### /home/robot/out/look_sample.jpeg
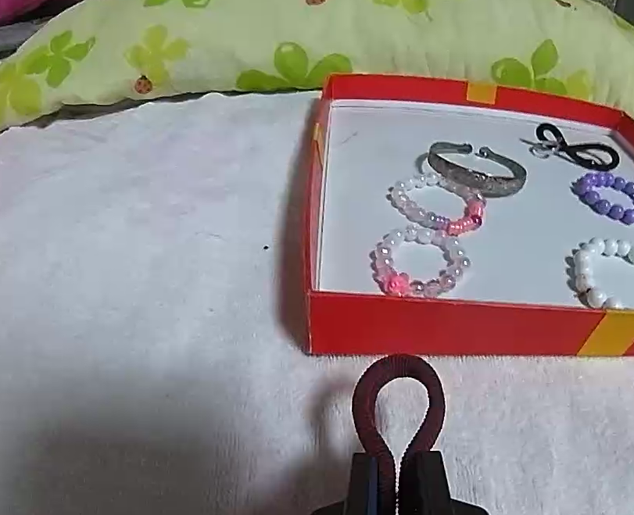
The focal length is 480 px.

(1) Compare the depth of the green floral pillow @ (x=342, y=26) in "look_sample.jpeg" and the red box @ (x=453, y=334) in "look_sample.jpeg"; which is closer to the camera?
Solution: the red box
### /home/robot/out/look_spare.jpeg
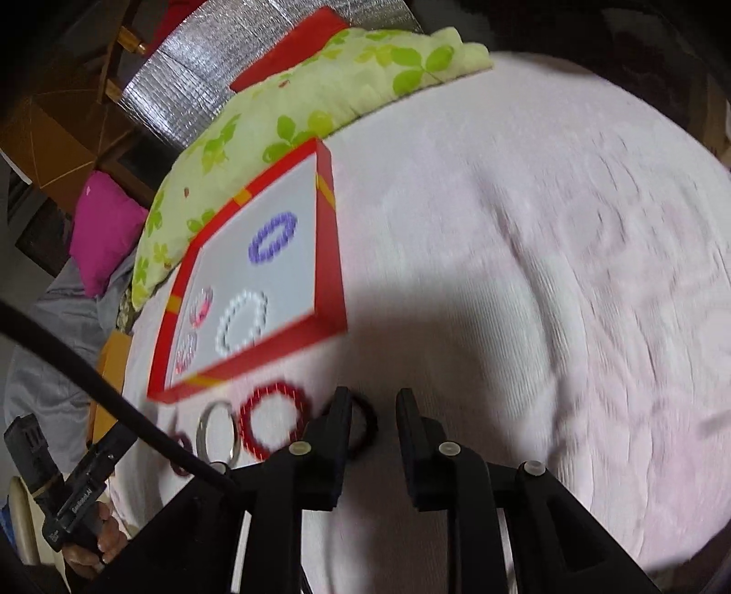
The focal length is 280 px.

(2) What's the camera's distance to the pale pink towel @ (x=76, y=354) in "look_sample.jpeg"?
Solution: 18.6 centimeters
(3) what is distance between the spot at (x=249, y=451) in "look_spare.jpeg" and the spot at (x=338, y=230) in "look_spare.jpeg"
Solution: 18.3 centimeters
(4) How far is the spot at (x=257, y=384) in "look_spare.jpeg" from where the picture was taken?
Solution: 19.2 centimeters
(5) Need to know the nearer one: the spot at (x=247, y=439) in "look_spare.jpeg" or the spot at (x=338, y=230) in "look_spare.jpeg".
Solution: the spot at (x=247, y=439) in "look_spare.jpeg"
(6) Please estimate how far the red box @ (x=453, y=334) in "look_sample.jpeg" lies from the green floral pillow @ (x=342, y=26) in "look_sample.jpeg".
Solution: 33.5 centimeters
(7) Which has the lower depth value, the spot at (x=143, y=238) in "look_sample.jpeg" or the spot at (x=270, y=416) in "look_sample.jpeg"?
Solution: the spot at (x=270, y=416) in "look_sample.jpeg"
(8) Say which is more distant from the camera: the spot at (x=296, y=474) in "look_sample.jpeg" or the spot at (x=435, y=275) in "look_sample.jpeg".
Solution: the spot at (x=435, y=275) in "look_sample.jpeg"
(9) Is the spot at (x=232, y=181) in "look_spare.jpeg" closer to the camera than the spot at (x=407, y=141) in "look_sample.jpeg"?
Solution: no
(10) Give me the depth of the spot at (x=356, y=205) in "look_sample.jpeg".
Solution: 25.9 centimeters
